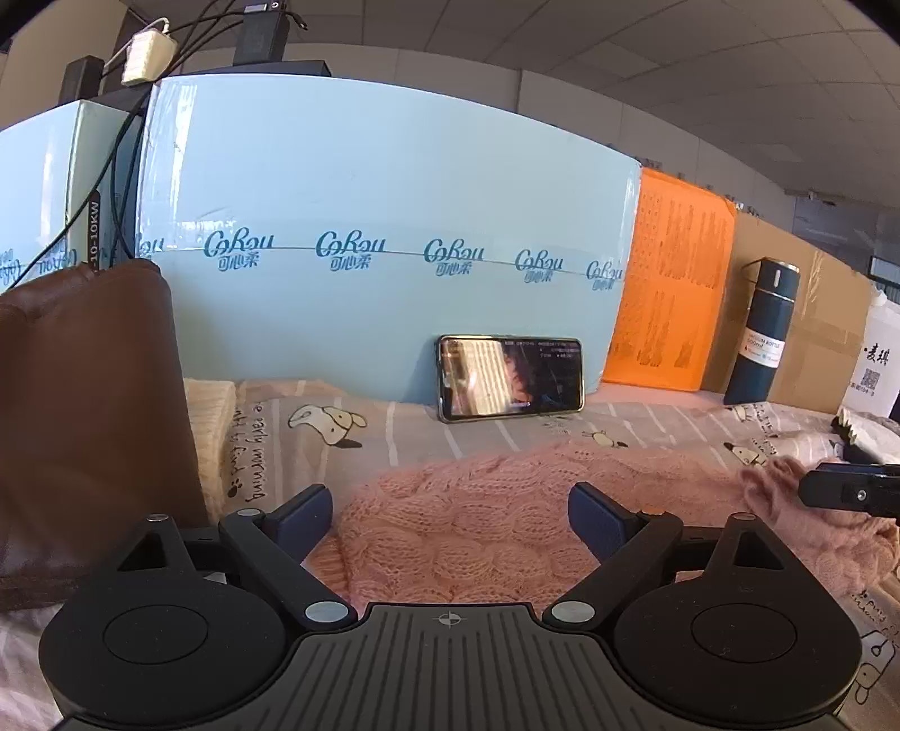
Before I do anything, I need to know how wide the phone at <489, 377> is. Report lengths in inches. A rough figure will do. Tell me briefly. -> Best guess: 3 inches.
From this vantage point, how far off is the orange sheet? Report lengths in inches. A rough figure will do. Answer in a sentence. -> That's 19 inches.
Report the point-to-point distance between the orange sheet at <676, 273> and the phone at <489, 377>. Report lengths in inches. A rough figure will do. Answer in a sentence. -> That's roughly 12 inches.
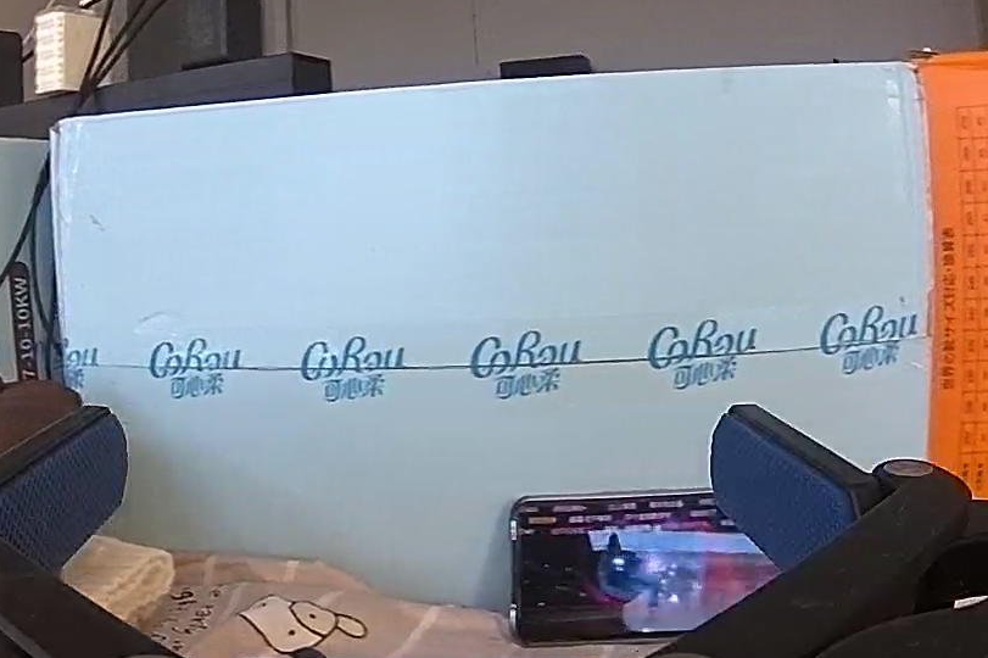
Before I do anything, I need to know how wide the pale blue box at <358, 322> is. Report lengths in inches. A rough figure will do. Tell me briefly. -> Best guess: 8 inches.
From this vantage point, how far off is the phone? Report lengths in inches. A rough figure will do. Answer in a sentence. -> That's 16 inches.
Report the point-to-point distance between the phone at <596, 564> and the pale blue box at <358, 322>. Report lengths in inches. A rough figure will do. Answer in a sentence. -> That's roughly 7 inches.
